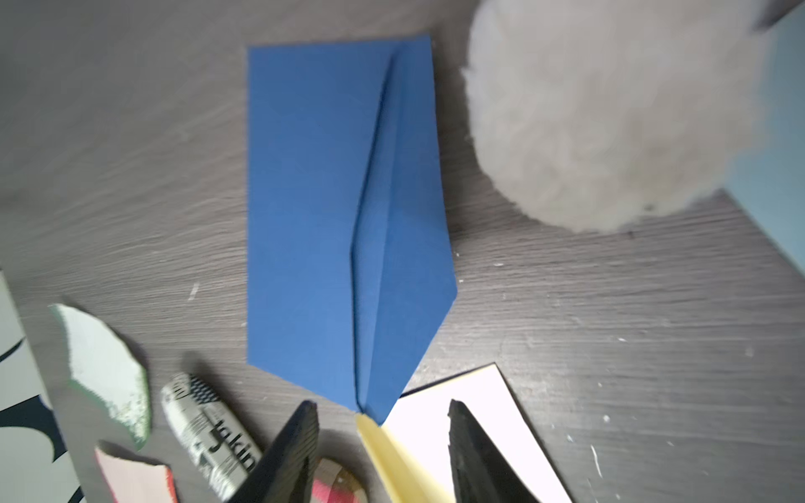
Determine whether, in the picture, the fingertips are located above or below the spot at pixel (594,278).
below
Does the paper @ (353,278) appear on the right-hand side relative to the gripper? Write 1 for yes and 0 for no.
0
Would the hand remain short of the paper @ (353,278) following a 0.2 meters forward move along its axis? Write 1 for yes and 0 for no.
0
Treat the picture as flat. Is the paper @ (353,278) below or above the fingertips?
above
